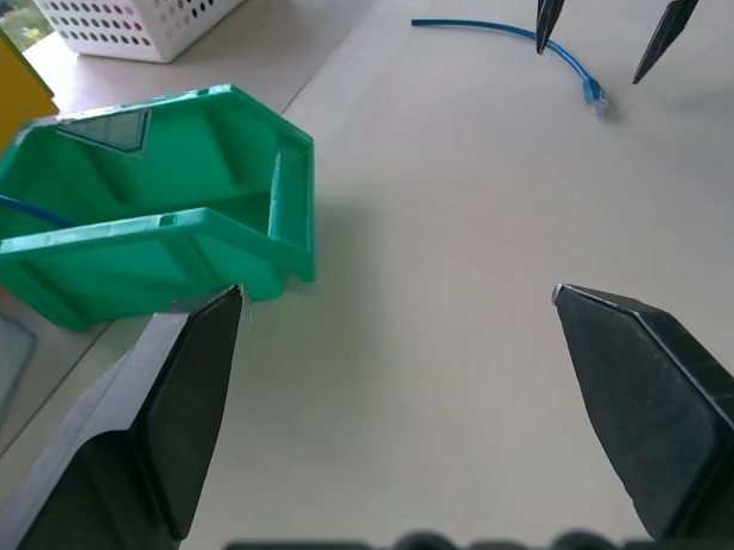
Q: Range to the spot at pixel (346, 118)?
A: 37.5 centimetres.
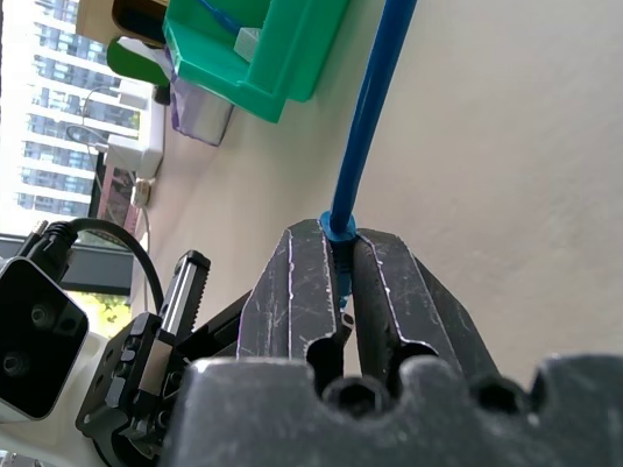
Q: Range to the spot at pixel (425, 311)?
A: 7.0 centimetres.
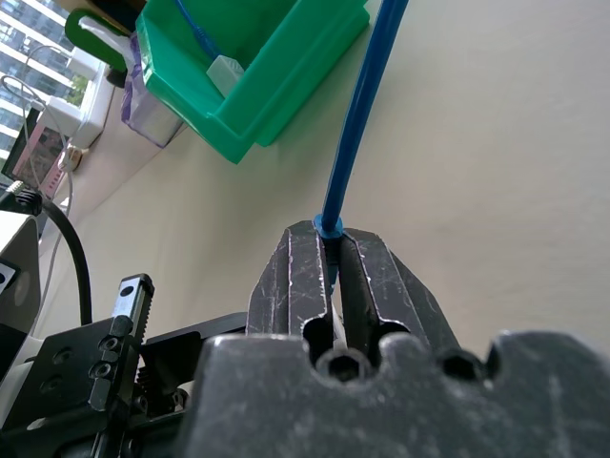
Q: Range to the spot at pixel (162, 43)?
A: 27.1 centimetres.
